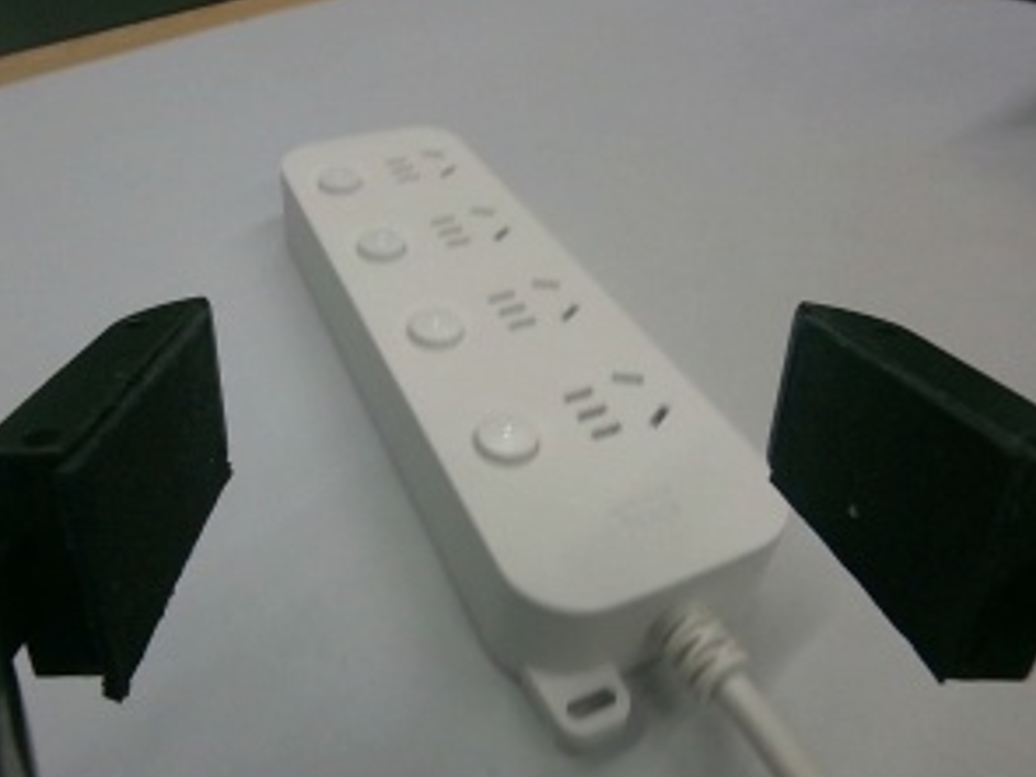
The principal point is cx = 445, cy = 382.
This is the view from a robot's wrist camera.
Tell me the x, y and z of the white power strip as seen from the camera, in inches, with x right, y down, z forward. (1.3, 1.1, 6.4)
Estimate the offset from the camera to the round button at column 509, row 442 in inches, expressed along x right, y down, z forward. (0.6, 0.5, 6.9)
